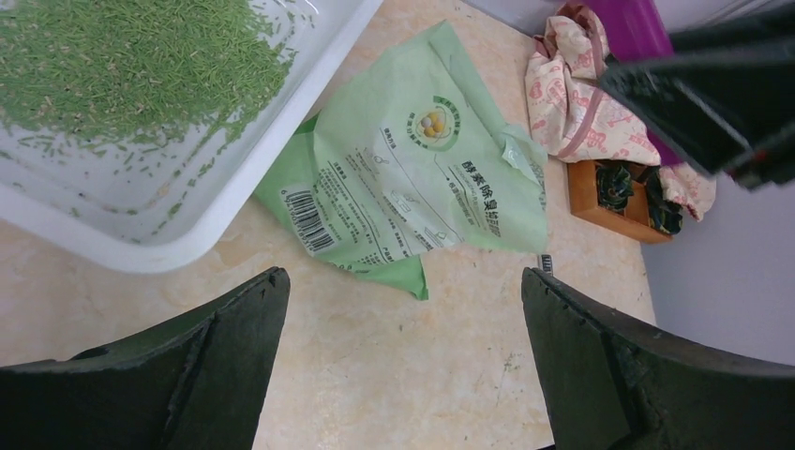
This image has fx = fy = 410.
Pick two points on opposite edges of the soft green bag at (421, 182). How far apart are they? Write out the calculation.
Physical size ~ 21.1 cm
Endpoints: (320, 258), (504, 121)
Size in pixels = sqrt((504 - 320)**2 + (258 - 121)**2) = 229 px
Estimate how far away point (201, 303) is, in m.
0.359
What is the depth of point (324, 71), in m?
0.314
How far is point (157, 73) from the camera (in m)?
0.378
